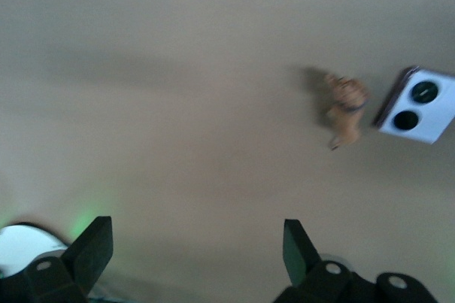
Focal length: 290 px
fingertip move to the lion at 345,108 (cm) = 14.6 to the right, 6.8 up and 14.9 forward
claw tip to the phone at 419,104 distance (cm) = 32.0
